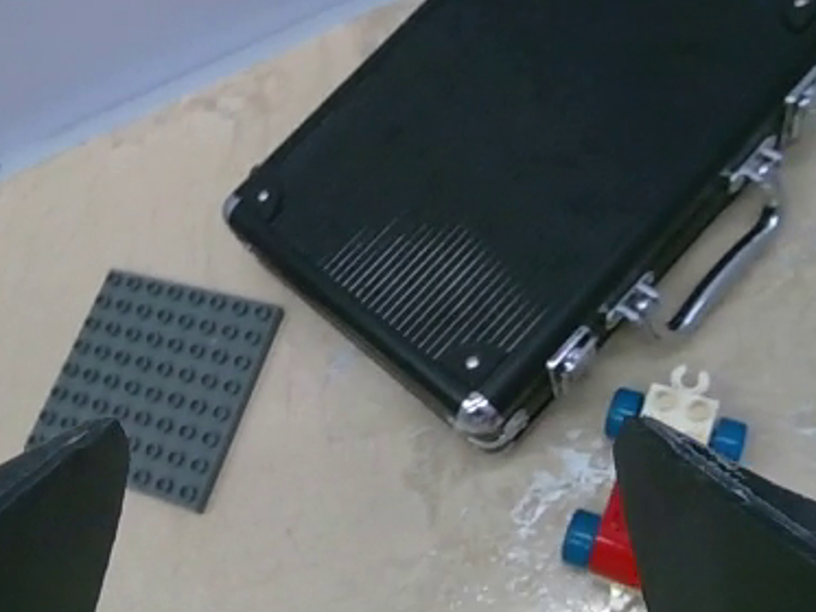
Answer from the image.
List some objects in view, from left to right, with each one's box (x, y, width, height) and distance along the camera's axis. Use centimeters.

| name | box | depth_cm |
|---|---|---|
| gray square studded plate | [26, 271, 256, 240] | 51.0 |
| red toy car | [562, 365, 186, 223] | 37.1 |

